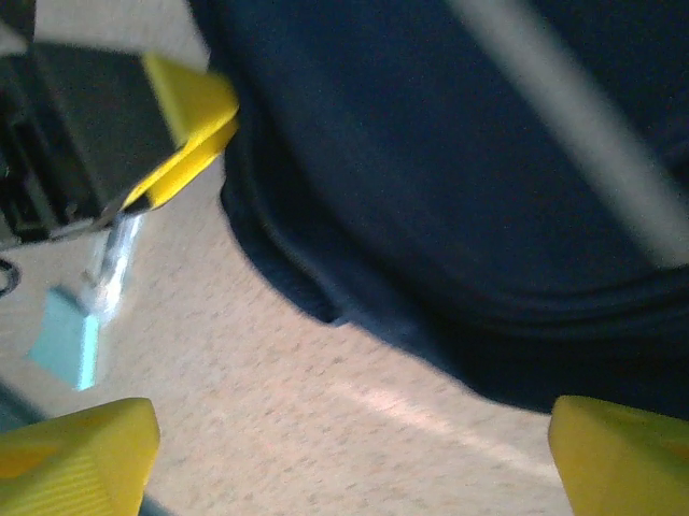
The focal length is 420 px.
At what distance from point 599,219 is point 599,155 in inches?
0.67

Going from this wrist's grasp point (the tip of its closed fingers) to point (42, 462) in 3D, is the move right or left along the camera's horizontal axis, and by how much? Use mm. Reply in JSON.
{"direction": "left", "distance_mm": 49}

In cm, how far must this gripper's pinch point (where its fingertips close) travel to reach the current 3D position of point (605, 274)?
8.0

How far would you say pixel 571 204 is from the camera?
0.376 ft

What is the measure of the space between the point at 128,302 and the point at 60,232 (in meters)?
0.22

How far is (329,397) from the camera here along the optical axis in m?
0.25

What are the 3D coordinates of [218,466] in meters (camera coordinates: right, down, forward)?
(-0.096, 0.153, 0.313)

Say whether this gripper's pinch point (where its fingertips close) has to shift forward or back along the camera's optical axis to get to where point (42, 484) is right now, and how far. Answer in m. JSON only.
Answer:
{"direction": "back", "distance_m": 0.032}

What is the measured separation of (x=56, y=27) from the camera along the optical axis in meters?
0.38

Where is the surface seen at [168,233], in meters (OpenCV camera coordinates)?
(-0.135, -0.022, 0.318)

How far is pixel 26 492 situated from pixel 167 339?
290 millimetres

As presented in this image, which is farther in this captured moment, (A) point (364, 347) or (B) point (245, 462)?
(B) point (245, 462)

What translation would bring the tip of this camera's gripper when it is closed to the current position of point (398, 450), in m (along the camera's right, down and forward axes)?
(0.028, 0.069, 0.137)

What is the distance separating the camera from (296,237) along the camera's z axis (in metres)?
0.16

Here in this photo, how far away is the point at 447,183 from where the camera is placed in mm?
127

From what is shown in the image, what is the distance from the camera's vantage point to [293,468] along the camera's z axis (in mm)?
273

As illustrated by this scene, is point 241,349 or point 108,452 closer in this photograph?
point 108,452

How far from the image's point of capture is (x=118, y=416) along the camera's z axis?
80 mm

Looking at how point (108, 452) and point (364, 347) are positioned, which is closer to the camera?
point (108, 452)

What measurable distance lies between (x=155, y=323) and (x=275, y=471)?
15.1 centimetres

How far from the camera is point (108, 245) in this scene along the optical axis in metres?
0.34

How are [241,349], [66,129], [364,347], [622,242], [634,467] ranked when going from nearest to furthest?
[634,467]
[622,242]
[66,129]
[364,347]
[241,349]

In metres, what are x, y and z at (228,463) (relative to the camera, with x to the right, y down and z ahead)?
(-0.086, 0.148, 0.306)

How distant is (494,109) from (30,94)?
0.494 feet

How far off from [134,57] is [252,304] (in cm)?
16.6

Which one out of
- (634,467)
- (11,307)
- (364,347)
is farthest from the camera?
(11,307)

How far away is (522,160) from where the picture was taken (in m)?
0.12
